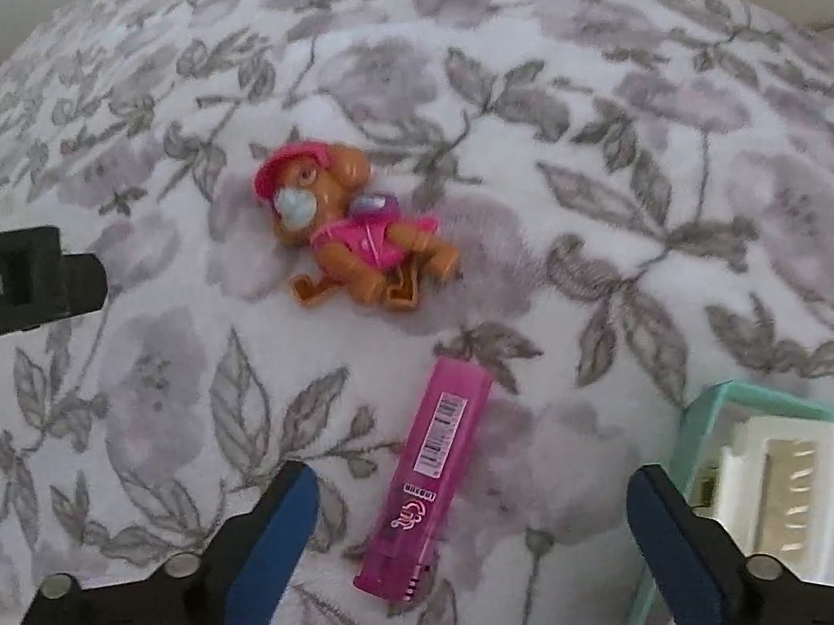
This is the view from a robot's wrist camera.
Input: If a level laser beam moves upward across the image from its bottom, which of the pink lighter or the pink outfit does it cross first?
a. the pink outfit
b. the pink lighter
Output: b
Input: Working up from the photo's lower edge, would the pink outfit be met later than the pink lighter?
a. no
b. yes
Output: b
